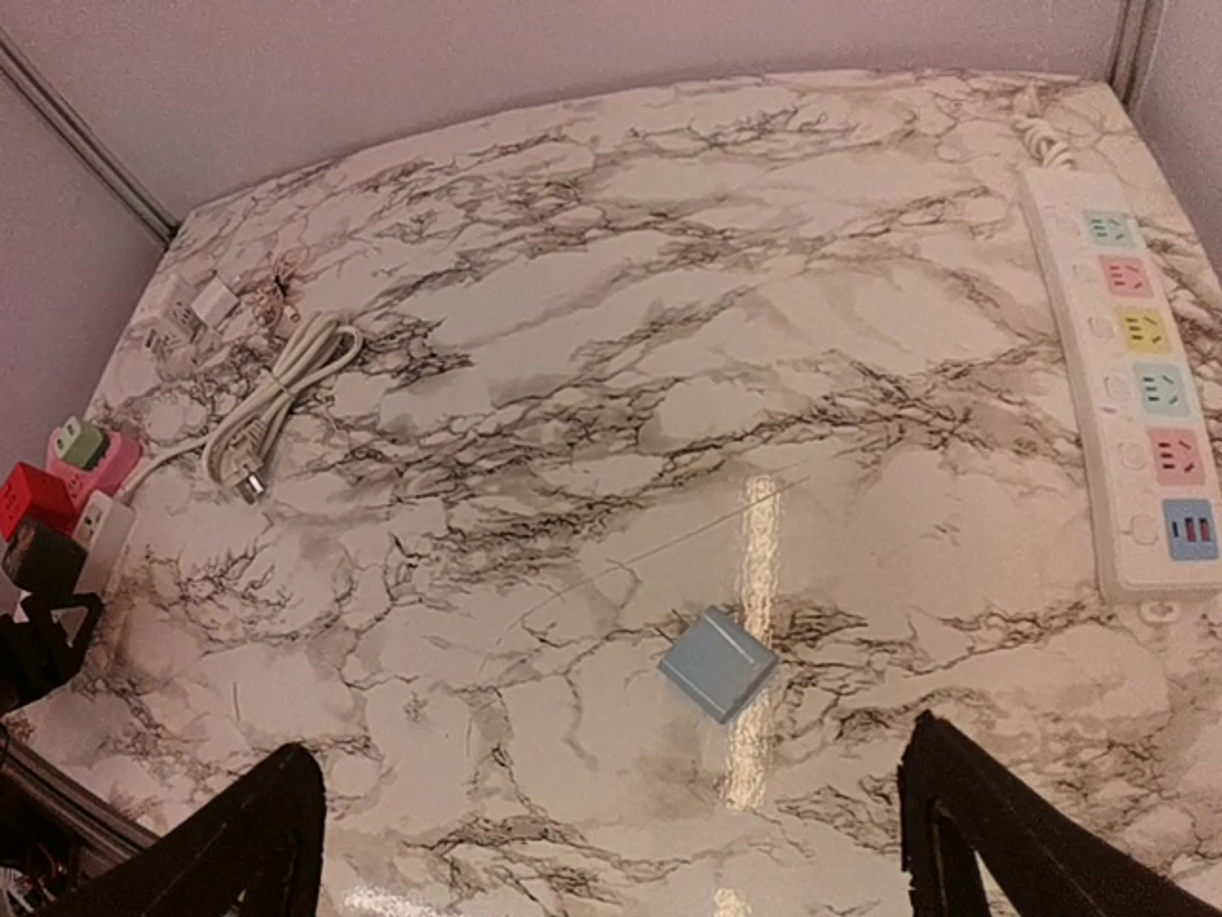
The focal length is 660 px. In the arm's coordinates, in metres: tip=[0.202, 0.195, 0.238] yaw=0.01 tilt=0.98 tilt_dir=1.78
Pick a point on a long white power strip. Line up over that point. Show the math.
Long white power strip: at (1152, 476)
Where the gripper would land: (734, 781)
Gap right in the picture ≈ 0.243 m
Gap up in the picture ≈ 0.113 m
Picture right, in the arm's axes = (cos(yaw), sin(yaw)) = (cos(0.01), sin(0.01)) = (1.000, 0.010)
Picture up, in the arm's axes = (-sin(yaw), cos(yaw)) = (-0.010, 1.000)
Move = gap right × picture right + gap up × picture up = 0.243 × (1.000, 0.010) + 0.113 × (-0.010, 1.000) = (0.242, 0.115) m
New position = tip + move = (0.202, 0.195) + (0.242, 0.115) = (0.444, 0.310) m
Length of the move = √(0.242² + 0.115²) = 0.268 m
Lined up to begin with (within 0.02 m)? 0.268 ≥ 0.02, so no
